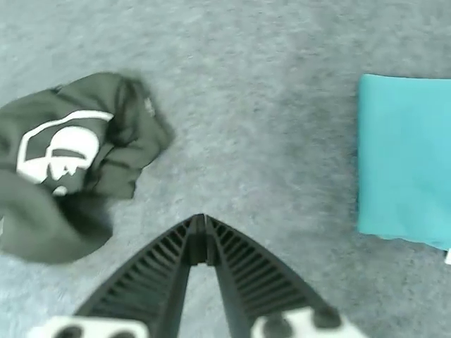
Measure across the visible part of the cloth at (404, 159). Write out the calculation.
Actual span ≈ 14.6 cm
Opposite edges: (404, 78), (404, 239)
Span in the image = 239 − 78 = 161 px
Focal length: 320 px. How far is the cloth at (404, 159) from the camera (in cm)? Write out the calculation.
Distance = focal length × actual span / span in the image = 320 × 14.6 / 161 = 29.0 cm
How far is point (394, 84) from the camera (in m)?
0.297
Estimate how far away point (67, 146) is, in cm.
27.3
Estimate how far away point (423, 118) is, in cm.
29.0
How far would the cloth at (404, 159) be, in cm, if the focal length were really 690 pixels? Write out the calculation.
Distance = focal length × actual span / span in the image = 690 × 14.6 / 161 = 62.6 cm
